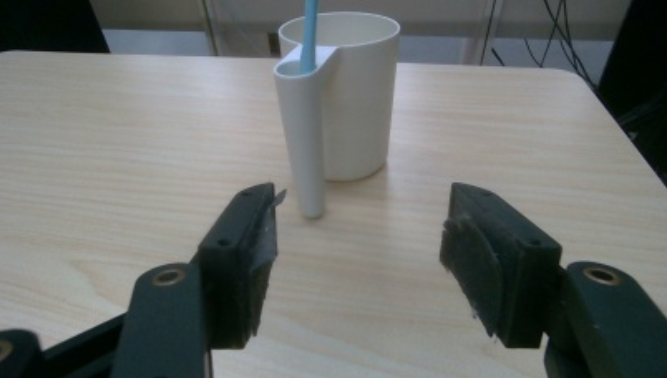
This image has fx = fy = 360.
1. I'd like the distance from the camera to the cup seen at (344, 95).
211mm.
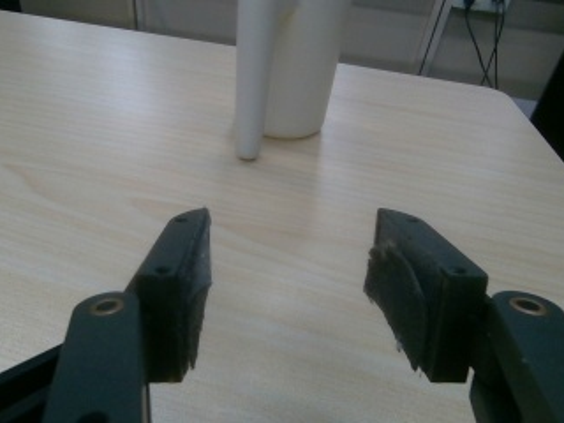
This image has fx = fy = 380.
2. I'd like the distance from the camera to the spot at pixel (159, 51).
429mm.
